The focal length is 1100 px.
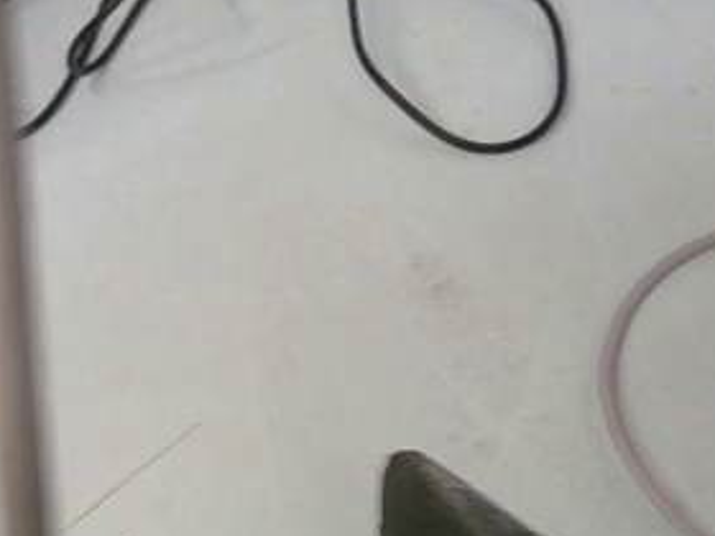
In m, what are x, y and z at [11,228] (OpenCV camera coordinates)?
(-0.126, -0.015, 0.388)

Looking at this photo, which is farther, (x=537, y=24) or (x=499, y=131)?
(x=537, y=24)

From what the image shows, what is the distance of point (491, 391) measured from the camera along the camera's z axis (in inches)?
14.06

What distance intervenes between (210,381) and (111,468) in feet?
0.144

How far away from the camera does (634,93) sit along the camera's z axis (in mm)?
438

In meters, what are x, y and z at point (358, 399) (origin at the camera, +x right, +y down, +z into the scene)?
(-0.001, 0.042, 0.355)

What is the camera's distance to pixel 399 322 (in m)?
0.373

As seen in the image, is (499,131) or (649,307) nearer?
(649,307)

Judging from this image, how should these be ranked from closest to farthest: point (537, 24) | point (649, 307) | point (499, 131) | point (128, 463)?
point (128, 463), point (649, 307), point (499, 131), point (537, 24)

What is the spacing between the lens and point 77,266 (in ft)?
1.272

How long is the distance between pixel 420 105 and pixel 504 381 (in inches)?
4.96

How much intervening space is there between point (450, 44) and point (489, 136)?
51 mm

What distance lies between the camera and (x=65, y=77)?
446 millimetres

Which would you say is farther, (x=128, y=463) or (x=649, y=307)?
(x=649, y=307)

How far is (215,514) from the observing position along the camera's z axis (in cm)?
32.9

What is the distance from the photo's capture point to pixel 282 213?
402 mm

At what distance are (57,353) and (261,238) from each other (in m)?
0.084

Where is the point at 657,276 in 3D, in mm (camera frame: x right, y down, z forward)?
(96, 4, 385)

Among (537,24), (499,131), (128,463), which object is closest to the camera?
(128,463)

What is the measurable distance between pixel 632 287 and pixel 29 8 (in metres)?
0.277

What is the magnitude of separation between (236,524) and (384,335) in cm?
8.2

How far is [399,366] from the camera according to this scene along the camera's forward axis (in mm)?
362

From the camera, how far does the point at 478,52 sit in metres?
0.452
